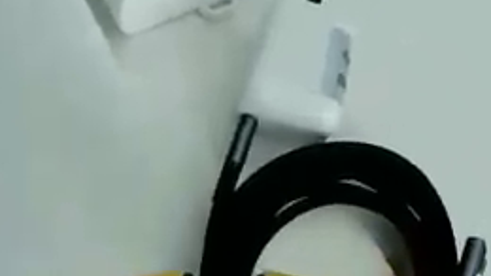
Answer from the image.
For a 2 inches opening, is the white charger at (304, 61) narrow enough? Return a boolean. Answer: True
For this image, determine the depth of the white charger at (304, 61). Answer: 5.1 inches
